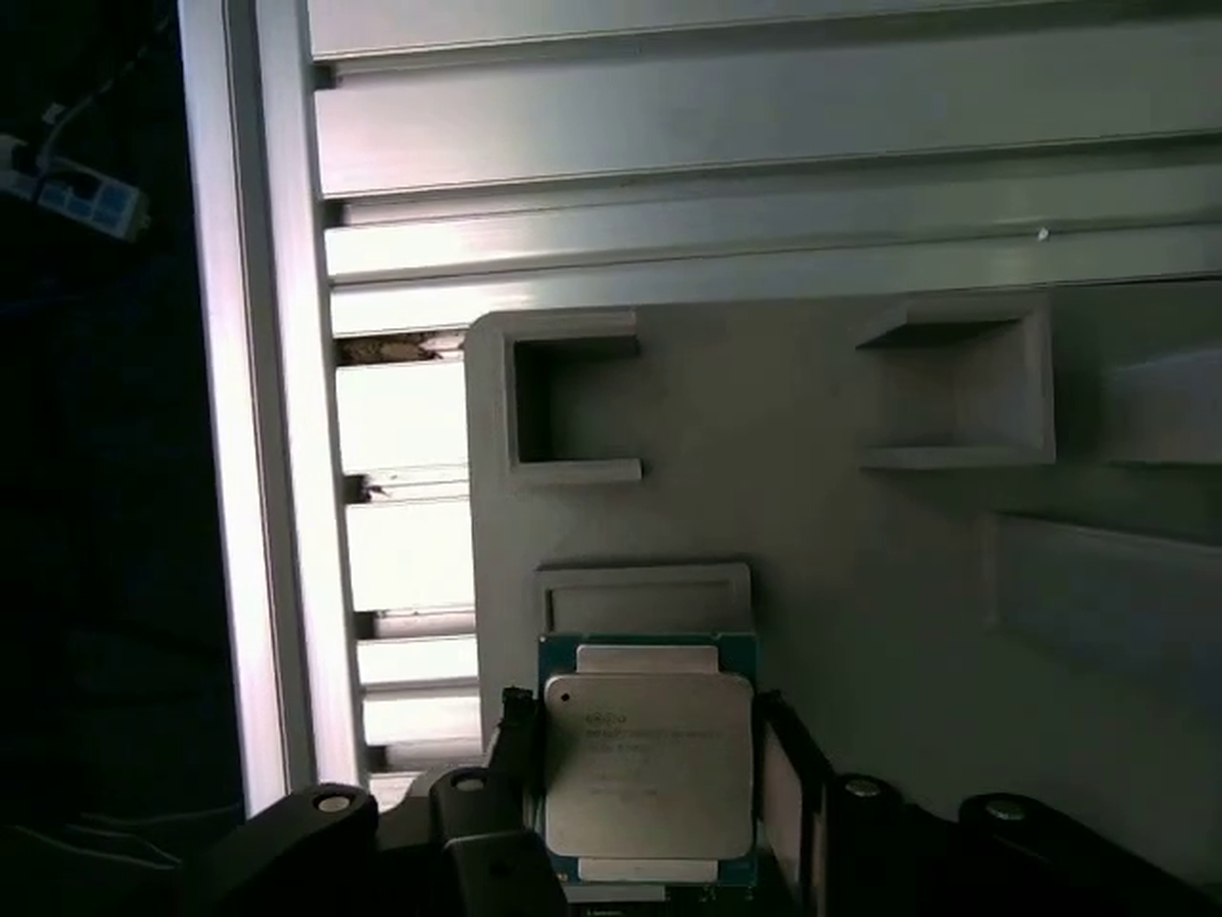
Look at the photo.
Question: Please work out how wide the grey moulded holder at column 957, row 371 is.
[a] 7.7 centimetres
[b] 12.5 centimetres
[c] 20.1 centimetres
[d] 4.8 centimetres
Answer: [d] 4.8 centimetres

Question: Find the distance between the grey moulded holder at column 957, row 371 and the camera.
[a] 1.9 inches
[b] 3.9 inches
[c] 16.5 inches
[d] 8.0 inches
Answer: [d] 8.0 inches

